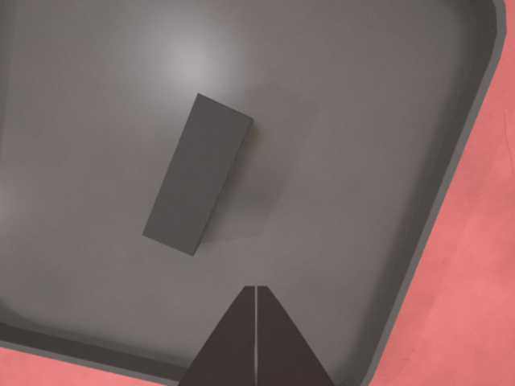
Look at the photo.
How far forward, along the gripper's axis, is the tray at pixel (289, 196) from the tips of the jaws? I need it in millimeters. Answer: ~75 mm
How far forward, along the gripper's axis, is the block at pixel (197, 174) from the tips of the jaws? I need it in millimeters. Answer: ~54 mm
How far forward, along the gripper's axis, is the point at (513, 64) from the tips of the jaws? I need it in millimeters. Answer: ~79 mm
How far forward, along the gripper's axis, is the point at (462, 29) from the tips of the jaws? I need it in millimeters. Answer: ~77 mm
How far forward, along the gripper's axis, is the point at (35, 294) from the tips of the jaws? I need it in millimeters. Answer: ~74 mm
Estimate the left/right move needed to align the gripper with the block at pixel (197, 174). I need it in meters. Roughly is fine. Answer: left 0.03 m
